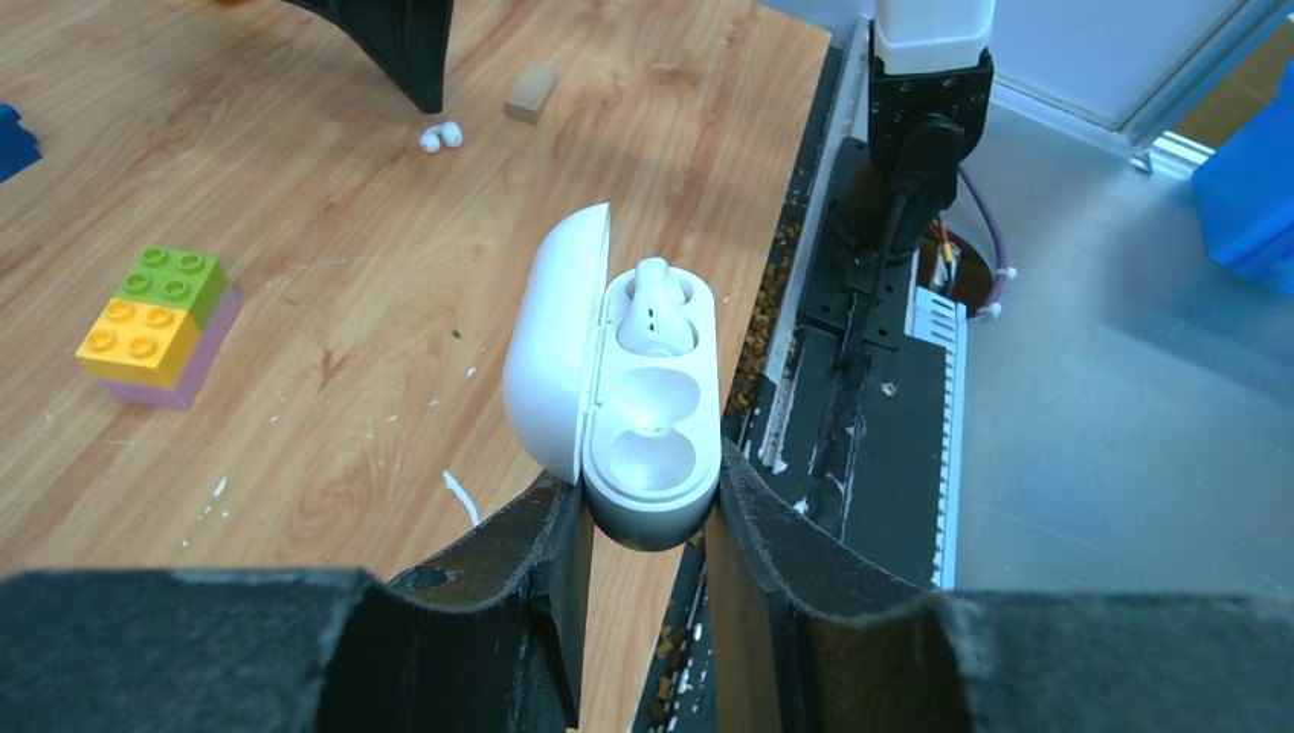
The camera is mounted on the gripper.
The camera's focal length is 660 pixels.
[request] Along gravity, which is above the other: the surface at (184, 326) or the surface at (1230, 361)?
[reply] the surface at (184, 326)
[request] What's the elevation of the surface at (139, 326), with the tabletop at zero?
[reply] about 1.5 in
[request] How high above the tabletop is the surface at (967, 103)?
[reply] about 5.3 in
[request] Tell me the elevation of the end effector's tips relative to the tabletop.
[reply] about 7.2 in
